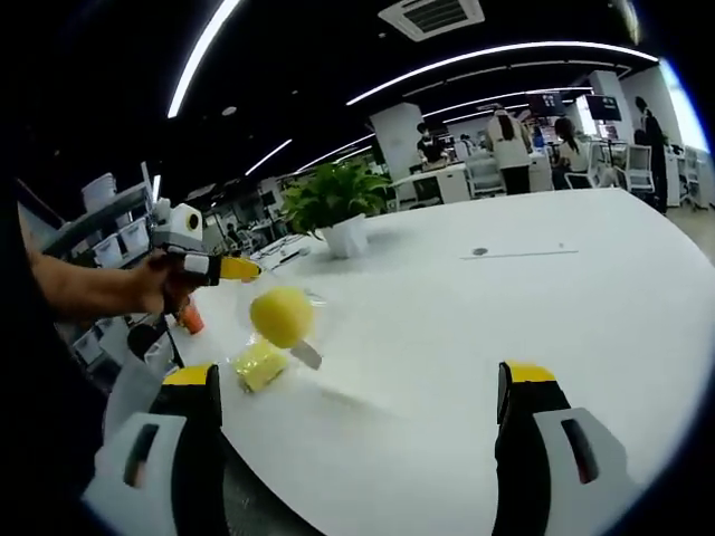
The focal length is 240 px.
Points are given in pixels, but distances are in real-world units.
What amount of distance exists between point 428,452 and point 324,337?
0.964ft

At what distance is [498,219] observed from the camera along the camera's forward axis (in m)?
0.661

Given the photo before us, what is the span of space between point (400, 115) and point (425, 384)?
6.128 metres

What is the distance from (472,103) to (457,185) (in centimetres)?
412.3

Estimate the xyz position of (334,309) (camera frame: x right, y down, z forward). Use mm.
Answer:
(-55, 103, 517)

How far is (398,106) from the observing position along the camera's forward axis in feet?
15.916

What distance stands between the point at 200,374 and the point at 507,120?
2883mm

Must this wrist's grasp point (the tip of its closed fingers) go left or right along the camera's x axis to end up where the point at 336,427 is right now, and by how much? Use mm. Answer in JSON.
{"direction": "left", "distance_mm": 39}

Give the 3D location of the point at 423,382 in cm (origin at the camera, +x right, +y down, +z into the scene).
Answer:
(8.2, 15.0, 26.2)

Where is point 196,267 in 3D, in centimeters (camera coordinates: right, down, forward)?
(-19.7, 0.4, 23.5)

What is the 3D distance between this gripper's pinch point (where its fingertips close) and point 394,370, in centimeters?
19.9

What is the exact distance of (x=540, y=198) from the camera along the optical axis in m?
0.701

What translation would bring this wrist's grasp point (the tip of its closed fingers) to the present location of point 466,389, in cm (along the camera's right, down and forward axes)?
(11.4, 9.2, 9.9)

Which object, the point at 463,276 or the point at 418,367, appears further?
the point at 463,276

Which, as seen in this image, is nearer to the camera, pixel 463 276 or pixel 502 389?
pixel 502 389

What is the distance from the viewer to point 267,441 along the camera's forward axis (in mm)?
231

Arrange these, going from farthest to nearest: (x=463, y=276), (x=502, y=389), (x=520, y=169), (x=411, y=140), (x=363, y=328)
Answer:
(x=411, y=140)
(x=520, y=169)
(x=463, y=276)
(x=363, y=328)
(x=502, y=389)

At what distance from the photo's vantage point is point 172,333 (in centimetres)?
73.9

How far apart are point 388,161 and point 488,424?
607.9cm

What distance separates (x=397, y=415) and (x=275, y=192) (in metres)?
6.168

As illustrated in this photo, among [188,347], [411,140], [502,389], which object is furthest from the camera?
[411,140]

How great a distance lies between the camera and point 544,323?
25.2cm

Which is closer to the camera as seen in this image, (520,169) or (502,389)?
(502,389)

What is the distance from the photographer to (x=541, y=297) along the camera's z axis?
11.70 inches

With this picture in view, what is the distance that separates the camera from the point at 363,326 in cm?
42.2

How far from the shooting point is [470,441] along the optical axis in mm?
164

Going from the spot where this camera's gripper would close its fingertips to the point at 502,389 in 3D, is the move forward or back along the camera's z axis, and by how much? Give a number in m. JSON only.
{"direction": "back", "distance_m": 0.045}
